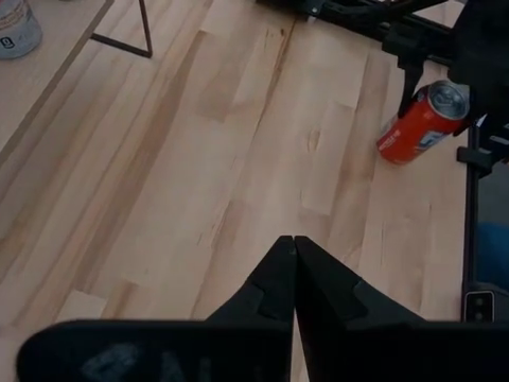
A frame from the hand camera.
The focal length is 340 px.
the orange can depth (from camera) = 42.1 cm
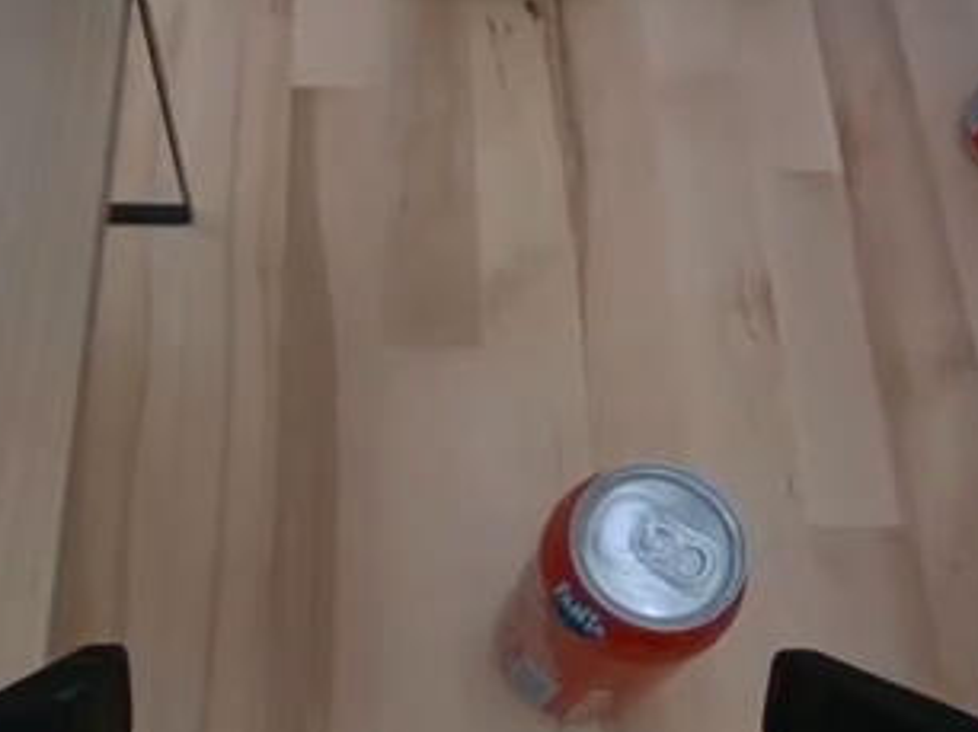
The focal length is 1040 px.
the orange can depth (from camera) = 31.0 cm
